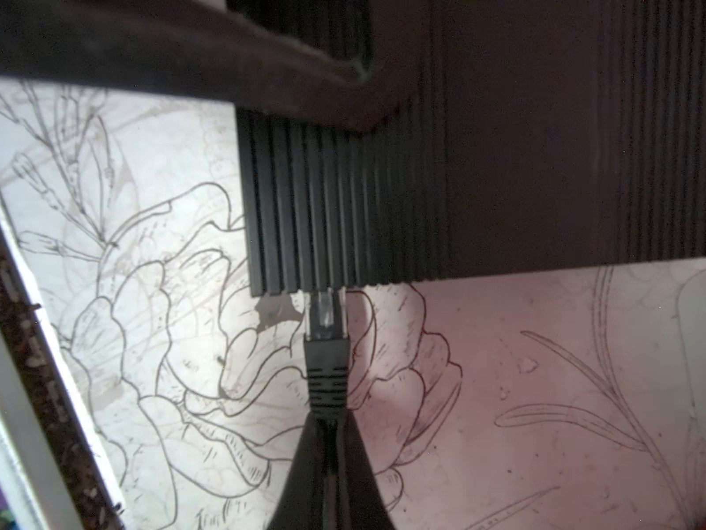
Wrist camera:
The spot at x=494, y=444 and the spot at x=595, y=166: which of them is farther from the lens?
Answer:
the spot at x=494, y=444
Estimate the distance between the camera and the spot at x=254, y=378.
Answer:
4.0 in
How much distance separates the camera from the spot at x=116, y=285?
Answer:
3.6 in
